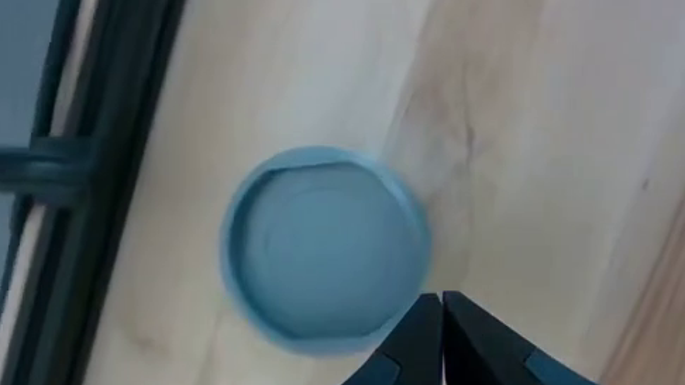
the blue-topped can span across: 71 millimetres
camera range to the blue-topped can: 151 millimetres
